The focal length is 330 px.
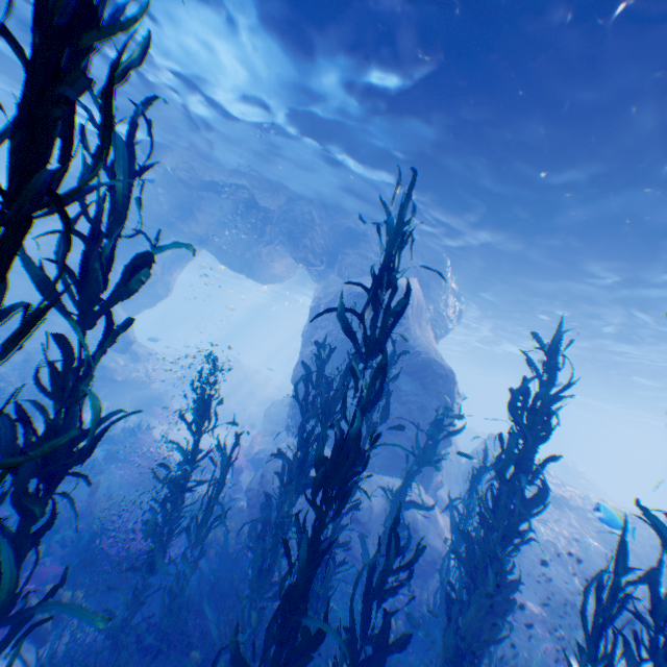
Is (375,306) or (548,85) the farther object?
(548,85)

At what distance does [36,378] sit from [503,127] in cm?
988

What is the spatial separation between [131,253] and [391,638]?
19942 mm

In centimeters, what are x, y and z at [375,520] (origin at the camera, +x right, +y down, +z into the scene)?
(119, 526, 938)

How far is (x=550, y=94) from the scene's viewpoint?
6.79 metres

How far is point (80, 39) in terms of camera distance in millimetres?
1651

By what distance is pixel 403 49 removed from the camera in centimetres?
690

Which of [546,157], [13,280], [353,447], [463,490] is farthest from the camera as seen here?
[13,280]

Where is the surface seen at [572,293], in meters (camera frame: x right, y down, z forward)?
(10.91, -1.83, 15.21)

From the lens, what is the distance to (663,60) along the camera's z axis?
5613 mm

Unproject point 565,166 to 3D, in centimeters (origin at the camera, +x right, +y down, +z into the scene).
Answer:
(585, -422, 841)

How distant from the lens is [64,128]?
1.83 meters

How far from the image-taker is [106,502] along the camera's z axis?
30.4 ft

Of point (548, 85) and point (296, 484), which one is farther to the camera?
point (548, 85)

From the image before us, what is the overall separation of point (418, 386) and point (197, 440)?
732cm

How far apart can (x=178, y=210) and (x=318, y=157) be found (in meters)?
8.50

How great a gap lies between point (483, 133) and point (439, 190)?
9.25ft

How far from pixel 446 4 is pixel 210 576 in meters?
12.2

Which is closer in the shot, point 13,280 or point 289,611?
point 289,611

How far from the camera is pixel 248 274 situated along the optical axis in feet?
66.1

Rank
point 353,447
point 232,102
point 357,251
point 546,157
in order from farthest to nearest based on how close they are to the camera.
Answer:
point 357,251
point 232,102
point 546,157
point 353,447

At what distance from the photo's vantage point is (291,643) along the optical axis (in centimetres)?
392

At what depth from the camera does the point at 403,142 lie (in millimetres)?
9484
